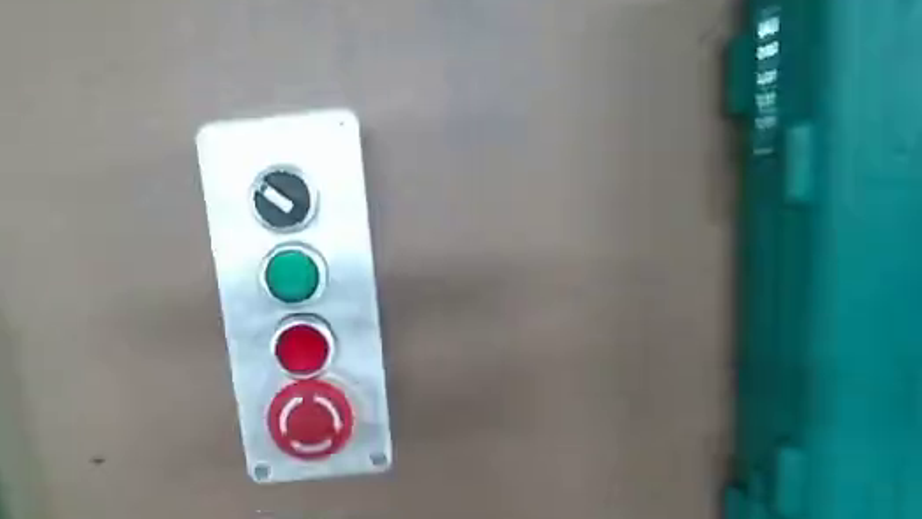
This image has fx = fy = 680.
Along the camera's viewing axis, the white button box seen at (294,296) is 30 cm out.
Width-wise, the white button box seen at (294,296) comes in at 7 cm.
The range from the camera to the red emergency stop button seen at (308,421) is 31 cm.
